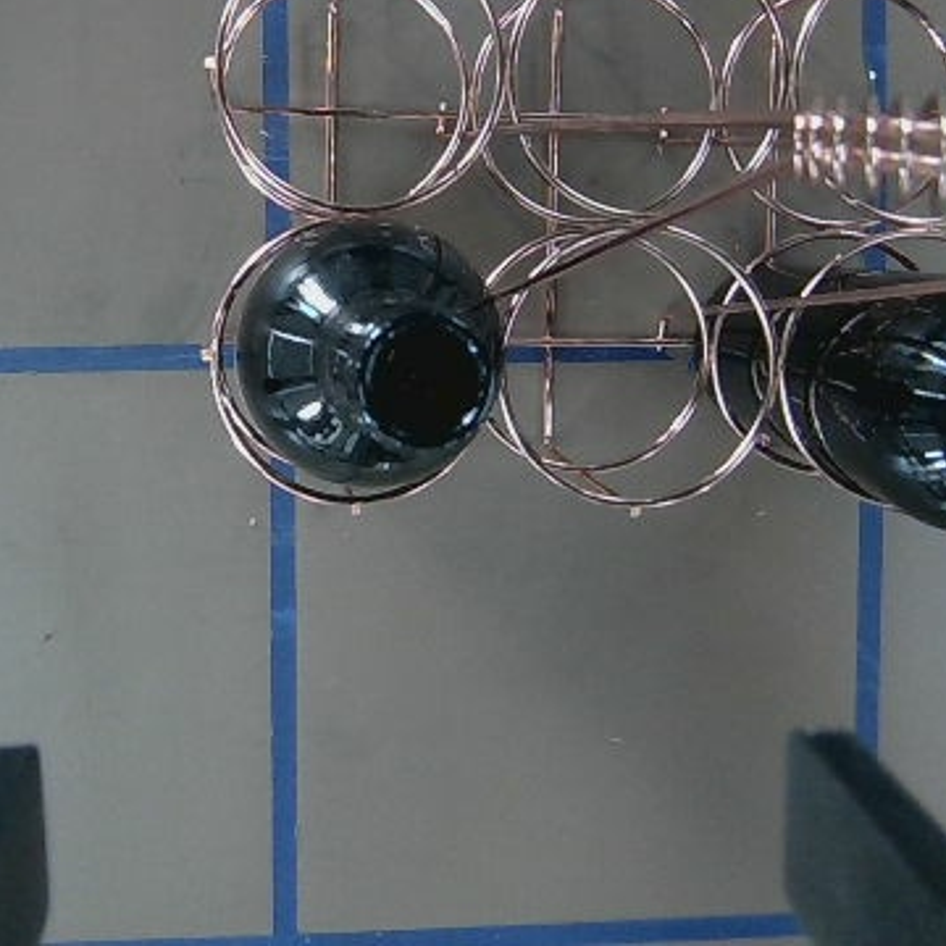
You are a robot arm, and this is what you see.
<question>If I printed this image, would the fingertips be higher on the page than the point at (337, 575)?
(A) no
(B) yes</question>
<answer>A</answer>
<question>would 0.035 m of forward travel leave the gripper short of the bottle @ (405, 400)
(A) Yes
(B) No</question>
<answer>A</answer>
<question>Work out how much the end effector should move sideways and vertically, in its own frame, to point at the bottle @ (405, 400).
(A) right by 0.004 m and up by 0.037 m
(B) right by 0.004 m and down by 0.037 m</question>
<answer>A</answer>
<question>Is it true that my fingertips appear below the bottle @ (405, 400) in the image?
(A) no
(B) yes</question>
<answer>B</answer>
